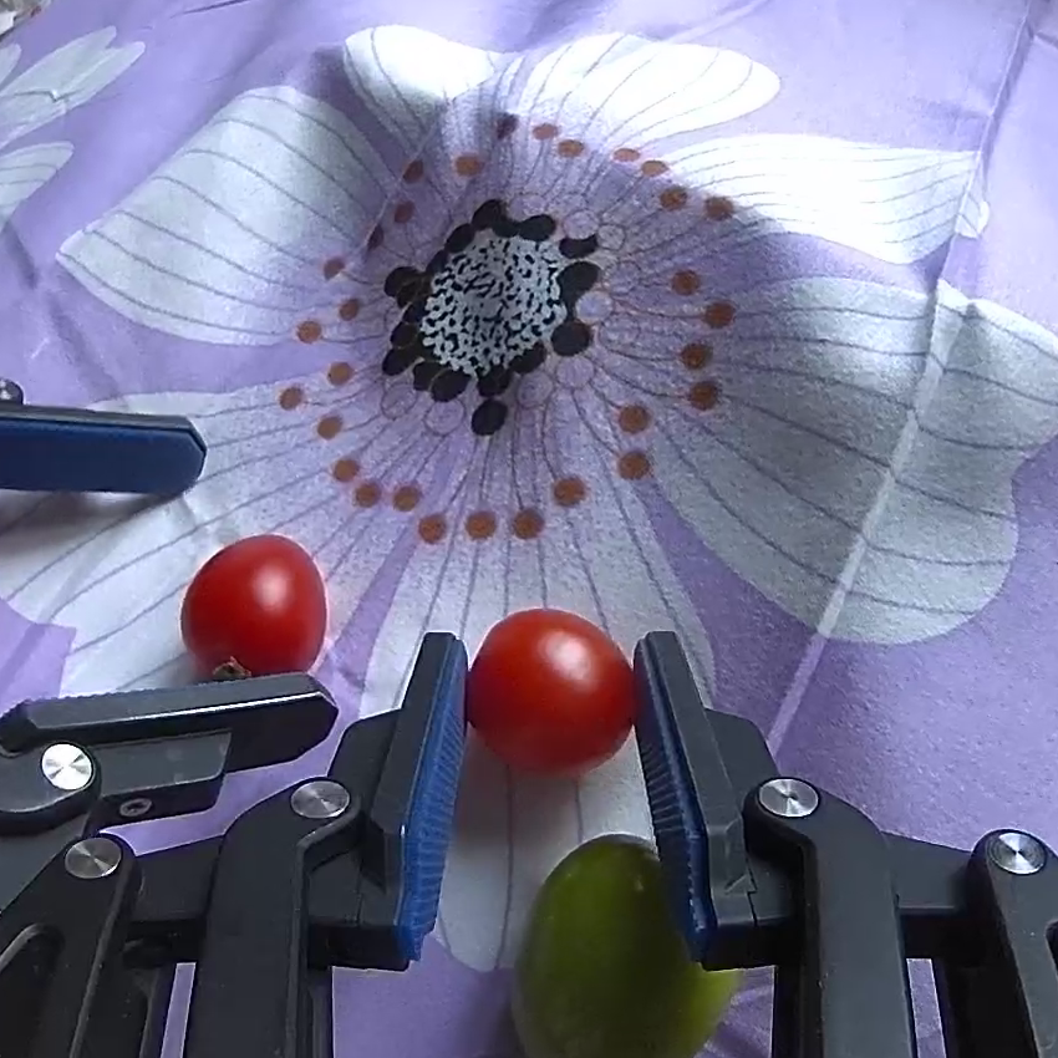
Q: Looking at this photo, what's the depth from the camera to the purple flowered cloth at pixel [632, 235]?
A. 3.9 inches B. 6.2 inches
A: B
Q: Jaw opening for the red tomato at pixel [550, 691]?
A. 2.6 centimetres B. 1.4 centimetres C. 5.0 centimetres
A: A
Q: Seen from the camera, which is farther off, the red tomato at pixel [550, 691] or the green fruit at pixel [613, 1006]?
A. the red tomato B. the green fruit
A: A
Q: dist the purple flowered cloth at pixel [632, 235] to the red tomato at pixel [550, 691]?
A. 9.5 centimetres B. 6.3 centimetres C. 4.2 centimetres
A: A
